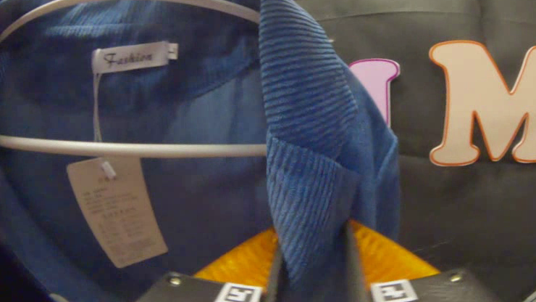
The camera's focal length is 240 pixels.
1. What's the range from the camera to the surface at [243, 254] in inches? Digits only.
4.2
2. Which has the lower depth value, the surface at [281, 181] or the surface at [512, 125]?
surface at [281, 181]
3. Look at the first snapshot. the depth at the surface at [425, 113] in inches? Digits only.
15.3
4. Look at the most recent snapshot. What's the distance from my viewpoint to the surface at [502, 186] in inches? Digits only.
11.7
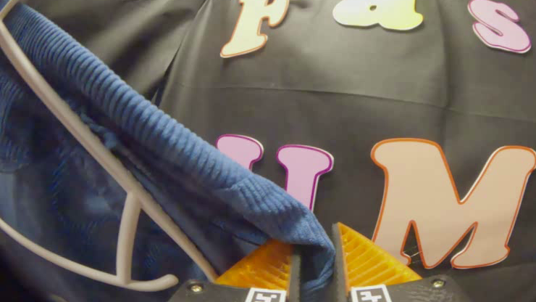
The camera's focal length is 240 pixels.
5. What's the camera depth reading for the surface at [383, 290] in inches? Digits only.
2.3
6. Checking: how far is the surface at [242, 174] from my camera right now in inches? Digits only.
4.5
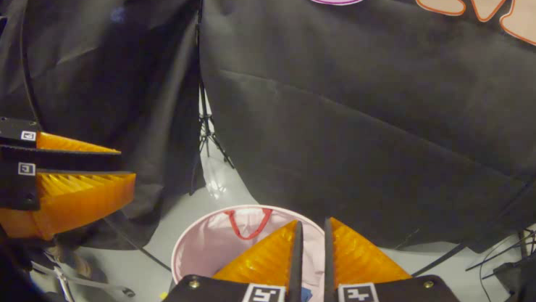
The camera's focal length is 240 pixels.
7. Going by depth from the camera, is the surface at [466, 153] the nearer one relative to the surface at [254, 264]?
no
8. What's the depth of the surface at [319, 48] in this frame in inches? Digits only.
20.3
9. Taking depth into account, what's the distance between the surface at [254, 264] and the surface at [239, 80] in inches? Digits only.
28.3
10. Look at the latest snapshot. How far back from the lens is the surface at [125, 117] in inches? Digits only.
29.7
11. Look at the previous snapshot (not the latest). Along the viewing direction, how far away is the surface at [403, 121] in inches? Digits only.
14.4
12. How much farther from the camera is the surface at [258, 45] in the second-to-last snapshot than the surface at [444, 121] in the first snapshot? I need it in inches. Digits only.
8.2
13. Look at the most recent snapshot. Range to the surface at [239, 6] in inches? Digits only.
22.8
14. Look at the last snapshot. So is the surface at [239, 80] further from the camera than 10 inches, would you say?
yes
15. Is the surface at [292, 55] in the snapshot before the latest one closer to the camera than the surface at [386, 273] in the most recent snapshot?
no
